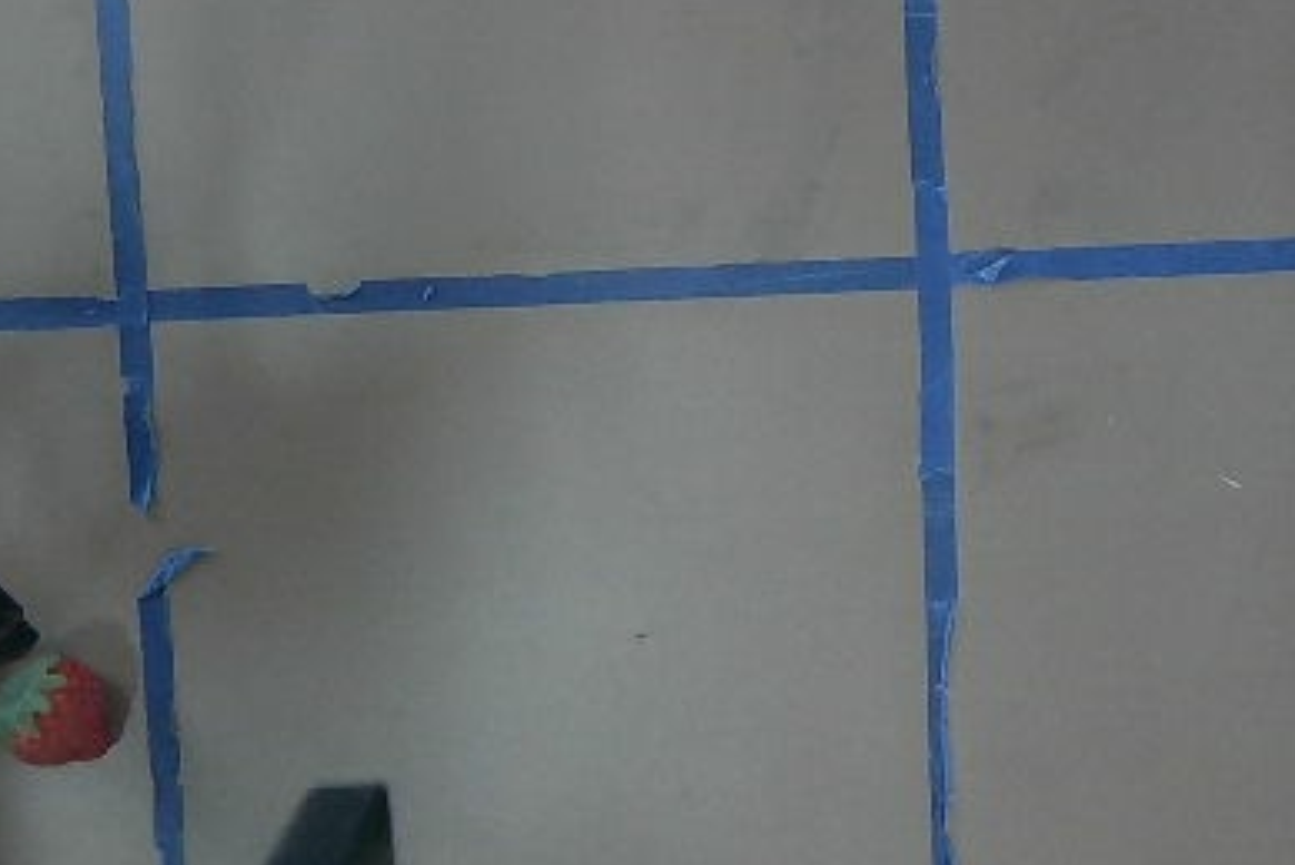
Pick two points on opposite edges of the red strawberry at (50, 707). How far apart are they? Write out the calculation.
Actual size ≈ 3.1 cm
Endpoints: (50, 656), (50, 763)
Size in the image = 763 - 656 = 107 px
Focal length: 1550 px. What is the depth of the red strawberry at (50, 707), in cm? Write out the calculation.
Depth = focal length × actual size / size in the image = 1550 × 3.1 / 107 = 44.9 cm
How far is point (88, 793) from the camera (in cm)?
48.5
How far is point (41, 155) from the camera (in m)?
0.471
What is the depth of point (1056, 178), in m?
0.464
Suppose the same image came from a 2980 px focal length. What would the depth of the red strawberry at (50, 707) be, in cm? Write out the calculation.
Depth = focal length × actual size / size in the image = 2980 × 3.1 / 107 = 86.3 cm
